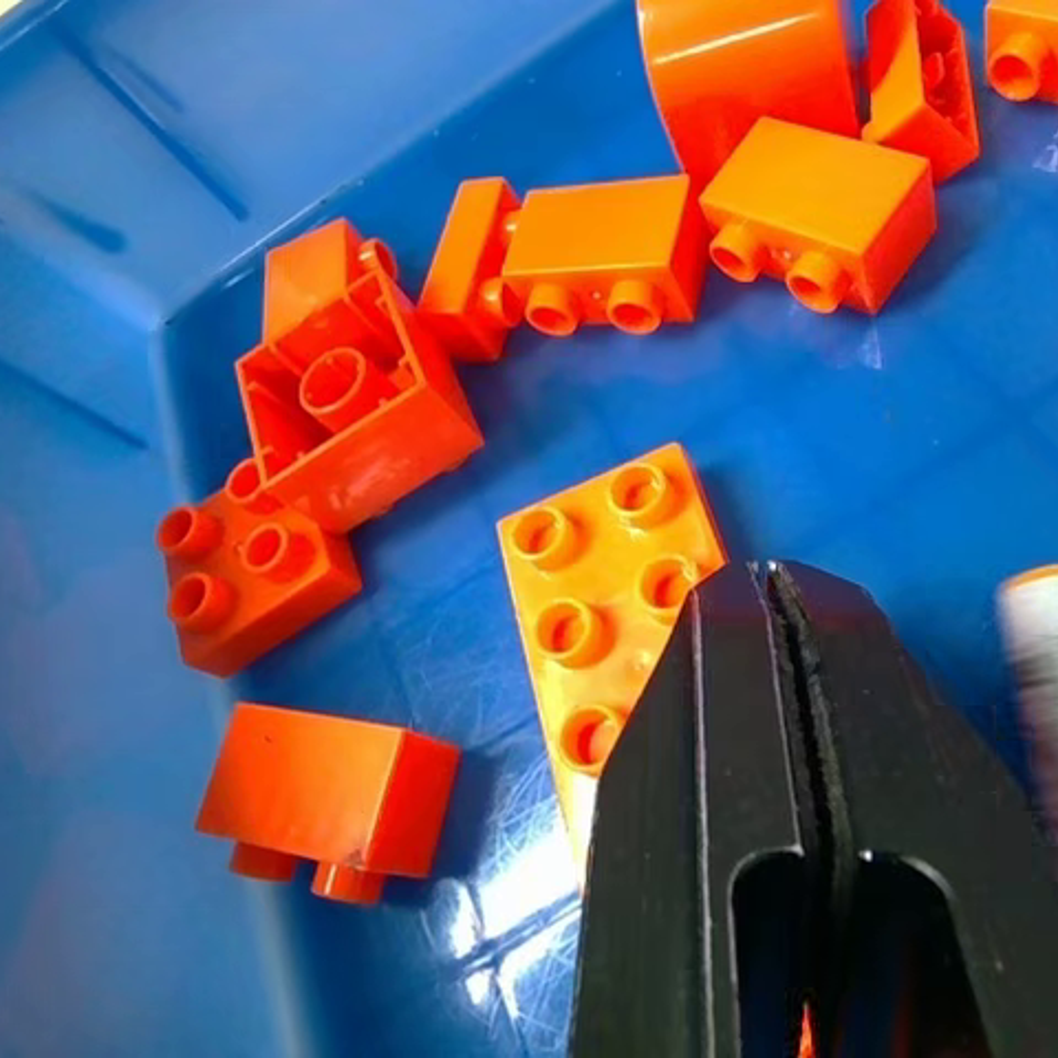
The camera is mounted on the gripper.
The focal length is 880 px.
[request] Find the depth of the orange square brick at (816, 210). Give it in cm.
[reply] 13.0
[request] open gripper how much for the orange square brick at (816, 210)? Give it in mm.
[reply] 35
